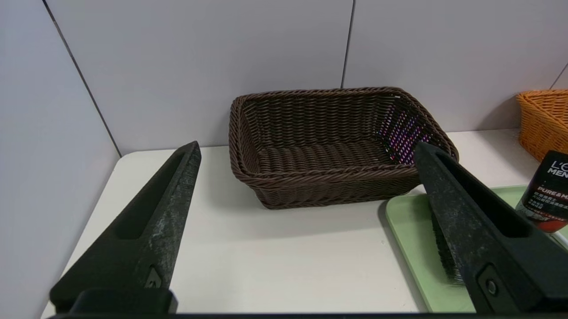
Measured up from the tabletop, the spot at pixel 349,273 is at 0.0 inches.
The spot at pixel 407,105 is 3.7 inches above the tabletop.
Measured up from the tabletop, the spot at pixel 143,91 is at 4.7 inches.
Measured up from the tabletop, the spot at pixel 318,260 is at 0.0 inches.
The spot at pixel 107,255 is 10.8 inches above the tabletop.
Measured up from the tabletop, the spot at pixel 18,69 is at 8.1 inches.
